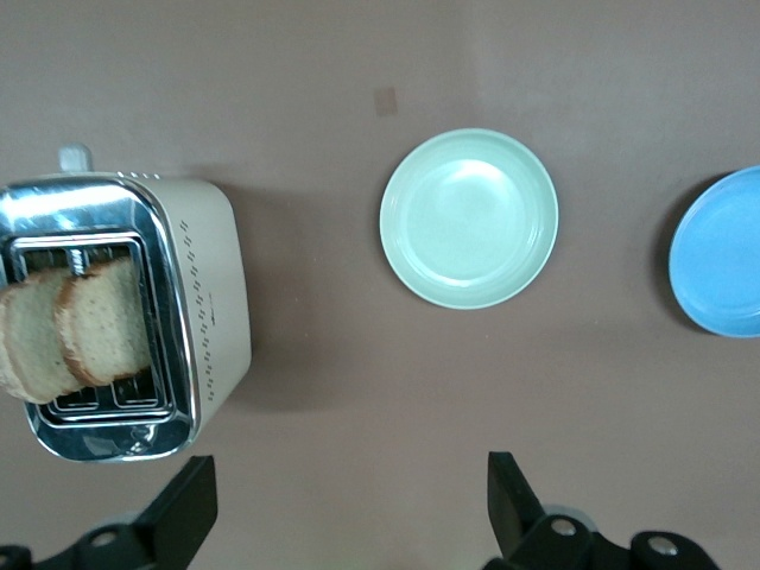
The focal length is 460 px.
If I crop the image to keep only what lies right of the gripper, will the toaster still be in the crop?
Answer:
no
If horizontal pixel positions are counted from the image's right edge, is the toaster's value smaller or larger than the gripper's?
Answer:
larger
